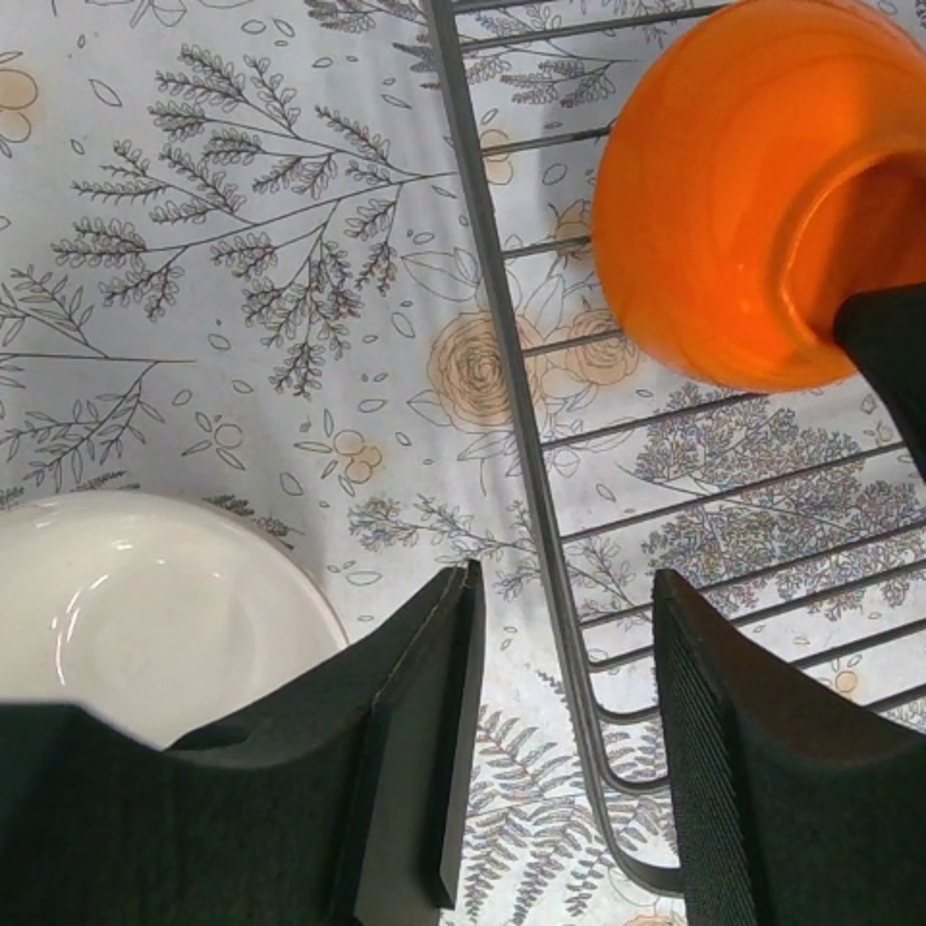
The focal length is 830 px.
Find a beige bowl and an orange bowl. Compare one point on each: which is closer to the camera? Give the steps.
Beige bowl: pixel (91, 608), depth ≈ 25.6 cm
Orange bowl: pixel (759, 193), depth ≈ 20.3 cm
Compare the depths: 20.3 < 25.6
Answer: orange bowl
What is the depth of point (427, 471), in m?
0.277
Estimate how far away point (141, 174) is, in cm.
24.5
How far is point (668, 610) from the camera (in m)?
0.121
